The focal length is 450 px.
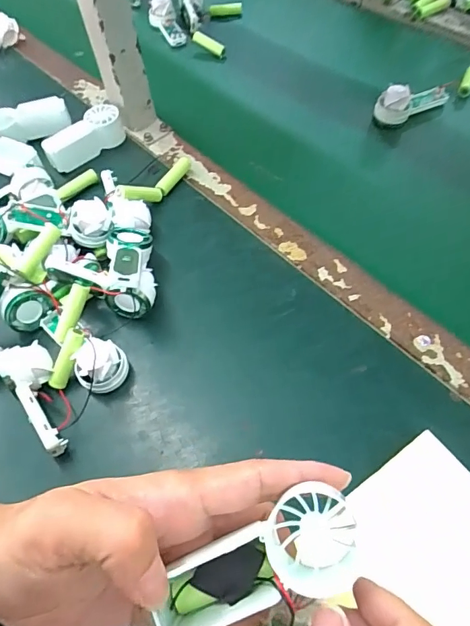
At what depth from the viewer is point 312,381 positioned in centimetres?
36.9

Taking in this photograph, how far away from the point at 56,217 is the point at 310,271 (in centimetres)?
25.0

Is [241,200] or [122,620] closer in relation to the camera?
[122,620]

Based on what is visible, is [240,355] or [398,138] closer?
[240,355]

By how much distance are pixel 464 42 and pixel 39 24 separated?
1.081 m

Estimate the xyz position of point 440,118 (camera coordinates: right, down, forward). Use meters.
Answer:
(0.248, -0.235, 0.544)

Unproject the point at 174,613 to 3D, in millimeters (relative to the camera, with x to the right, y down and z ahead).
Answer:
(-26, 130, 195)

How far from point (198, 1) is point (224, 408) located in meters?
0.691

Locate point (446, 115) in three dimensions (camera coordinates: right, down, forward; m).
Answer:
(0.258, -0.241, 0.548)

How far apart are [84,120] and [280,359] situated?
37.3 cm

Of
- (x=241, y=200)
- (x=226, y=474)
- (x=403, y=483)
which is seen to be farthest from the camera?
(x=241, y=200)

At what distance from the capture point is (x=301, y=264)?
0.428 m

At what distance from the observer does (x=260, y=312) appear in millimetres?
407

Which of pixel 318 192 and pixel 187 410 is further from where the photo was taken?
pixel 318 192

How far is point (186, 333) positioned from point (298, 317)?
101mm

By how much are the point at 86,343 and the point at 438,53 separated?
597 mm

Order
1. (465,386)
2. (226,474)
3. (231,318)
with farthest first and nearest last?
(231,318), (465,386), (226,474)

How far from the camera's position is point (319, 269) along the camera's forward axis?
42.2cm

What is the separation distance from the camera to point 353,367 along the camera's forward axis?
0.367 m

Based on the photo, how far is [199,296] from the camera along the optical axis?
16.59 inches

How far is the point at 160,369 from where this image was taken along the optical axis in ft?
1.258

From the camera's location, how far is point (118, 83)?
51.9 cm

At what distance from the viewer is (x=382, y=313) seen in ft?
1.276
